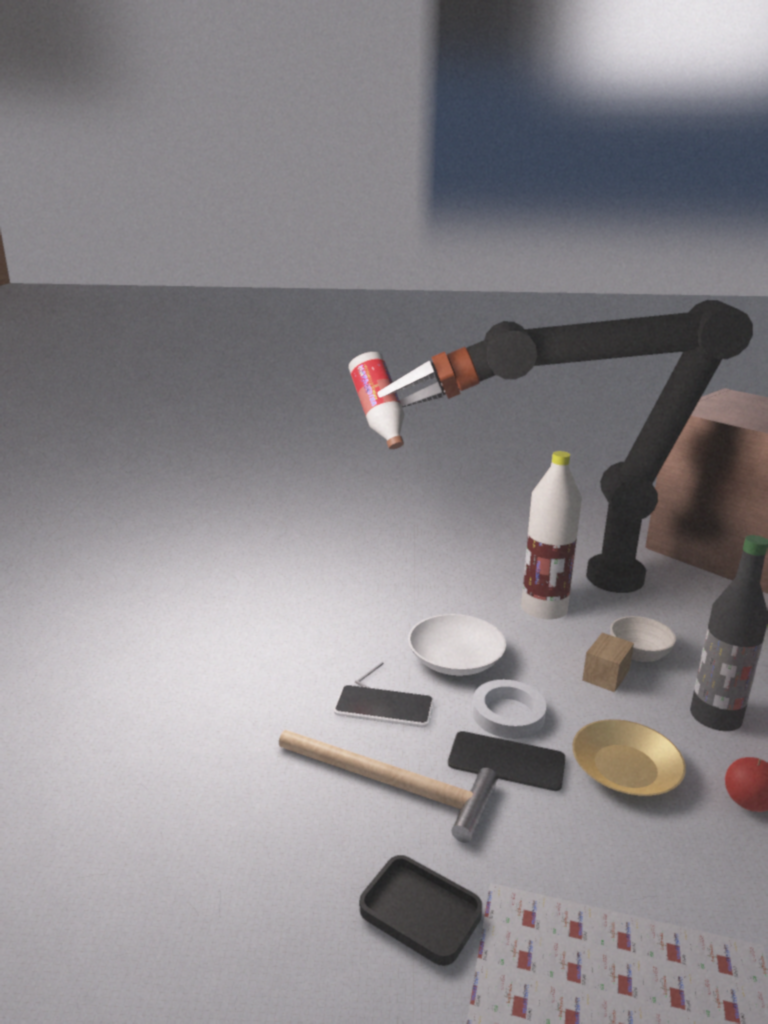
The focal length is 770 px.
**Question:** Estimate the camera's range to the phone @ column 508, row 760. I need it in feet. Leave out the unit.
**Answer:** 4

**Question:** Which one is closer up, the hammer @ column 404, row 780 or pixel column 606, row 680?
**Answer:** hammer @ column 404, row 780

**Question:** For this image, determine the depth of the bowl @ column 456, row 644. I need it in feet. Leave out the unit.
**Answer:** 4

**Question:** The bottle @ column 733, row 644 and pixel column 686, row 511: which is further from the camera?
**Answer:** pixel column 686, row 511

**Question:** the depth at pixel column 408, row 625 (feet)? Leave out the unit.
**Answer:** 5

